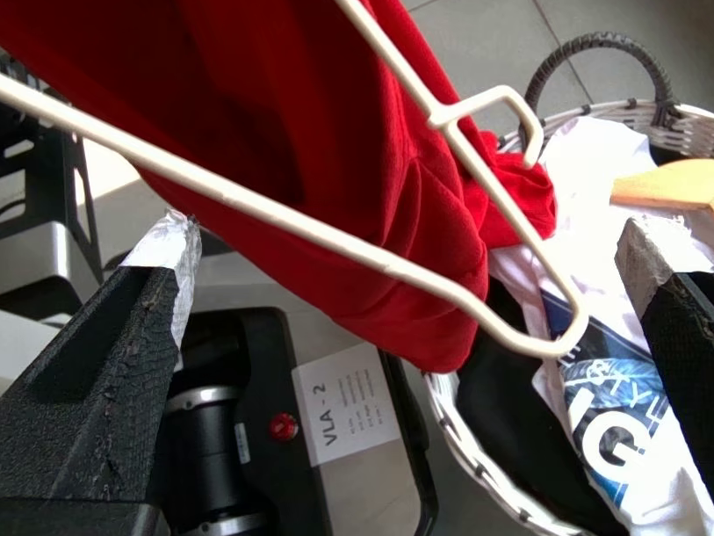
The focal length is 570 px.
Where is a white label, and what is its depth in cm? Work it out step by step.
Pixel: (349, 423)
Edge pixels: (329, 356), (357, 452)
Span in the image = sqrt((357 - 329)**2 + (452 - 356)**2) = 100 px
Physical span ~ 10.0 cm
Distance from the camera = focal length * physical span / span in the image = 570 * 10.0 / 100 = 57.0 cm
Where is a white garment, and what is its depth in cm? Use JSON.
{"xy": [599, 387], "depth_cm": 41.7}
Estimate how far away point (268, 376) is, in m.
0.624
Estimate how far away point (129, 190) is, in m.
1.154
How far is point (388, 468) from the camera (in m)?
0.546
